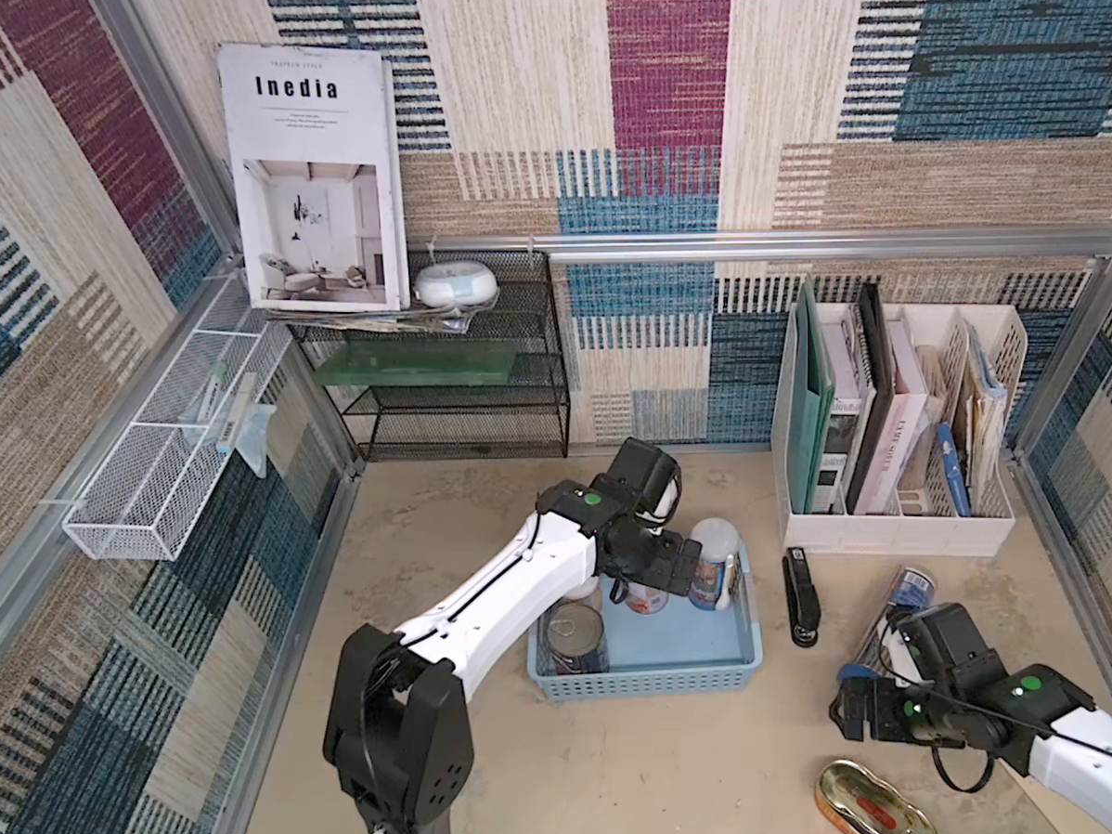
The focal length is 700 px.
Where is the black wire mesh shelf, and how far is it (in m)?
(524, 417), 1.214 m
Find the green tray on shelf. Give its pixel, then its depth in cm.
(434, 361), 107.3 cm
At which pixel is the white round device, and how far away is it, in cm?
(468, 282), 88.3 cm
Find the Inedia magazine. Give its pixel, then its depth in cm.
(319, 162), 78.1 cm
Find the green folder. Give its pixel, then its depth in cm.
(811, 387), 86.4 cm
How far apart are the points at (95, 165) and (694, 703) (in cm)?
89.3
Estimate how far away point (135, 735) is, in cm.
76.6
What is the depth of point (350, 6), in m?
0.750
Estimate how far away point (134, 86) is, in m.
0.775
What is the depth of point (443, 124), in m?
0.843
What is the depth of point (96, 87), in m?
0.723
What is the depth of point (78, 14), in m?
0.704
